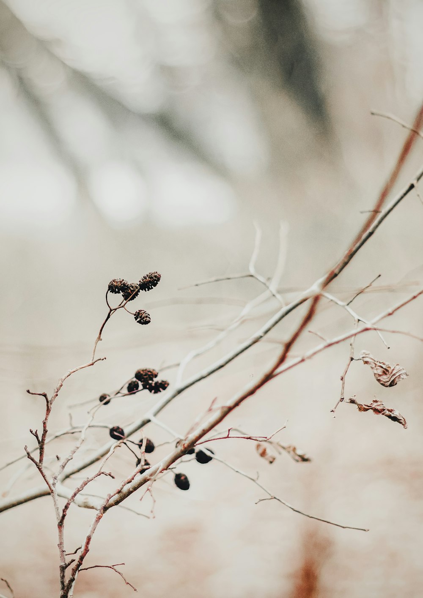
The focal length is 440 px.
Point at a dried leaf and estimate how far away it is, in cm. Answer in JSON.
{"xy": [380, 410], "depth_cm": 35.3}
